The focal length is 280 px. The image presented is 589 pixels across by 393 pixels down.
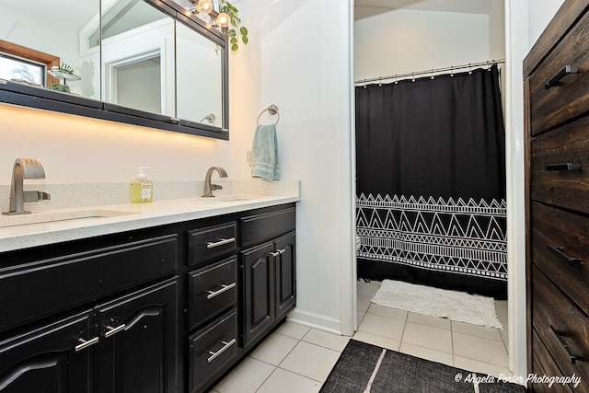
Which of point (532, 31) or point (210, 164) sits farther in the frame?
point (210, 164)

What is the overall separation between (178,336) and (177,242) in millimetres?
360

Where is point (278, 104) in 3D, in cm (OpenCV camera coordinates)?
(-11, -65, 202)

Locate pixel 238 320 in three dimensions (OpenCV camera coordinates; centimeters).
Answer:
(-28, 62, 143)

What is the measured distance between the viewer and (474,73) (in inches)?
96.1

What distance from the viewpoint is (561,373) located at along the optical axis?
899 millimetres

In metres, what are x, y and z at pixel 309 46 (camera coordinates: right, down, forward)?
(0.10, -1.00, 1.91)

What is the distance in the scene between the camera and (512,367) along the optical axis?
4.80 ft

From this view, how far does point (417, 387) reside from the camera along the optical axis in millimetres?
1354

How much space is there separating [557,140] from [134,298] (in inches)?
58.7

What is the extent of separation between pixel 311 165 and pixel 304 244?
545 millimetres

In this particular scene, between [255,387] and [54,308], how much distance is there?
0.98m

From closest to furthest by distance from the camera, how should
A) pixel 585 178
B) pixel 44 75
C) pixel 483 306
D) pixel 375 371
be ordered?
pixel 585 178 < pixel 44 75 < pixel 375 371 < pixel 483 306

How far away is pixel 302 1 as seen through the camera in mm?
1915

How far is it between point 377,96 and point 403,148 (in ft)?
1.93

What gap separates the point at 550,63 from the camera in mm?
981

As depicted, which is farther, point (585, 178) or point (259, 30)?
point (259, 30)

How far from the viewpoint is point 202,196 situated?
76.6 inches

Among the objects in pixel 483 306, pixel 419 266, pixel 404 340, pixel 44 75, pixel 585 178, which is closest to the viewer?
pixel 585 178

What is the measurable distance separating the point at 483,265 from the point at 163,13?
119 inches

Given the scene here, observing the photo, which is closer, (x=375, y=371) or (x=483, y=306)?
(x=375, y=371)

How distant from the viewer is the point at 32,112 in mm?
1192

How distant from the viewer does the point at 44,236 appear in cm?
72
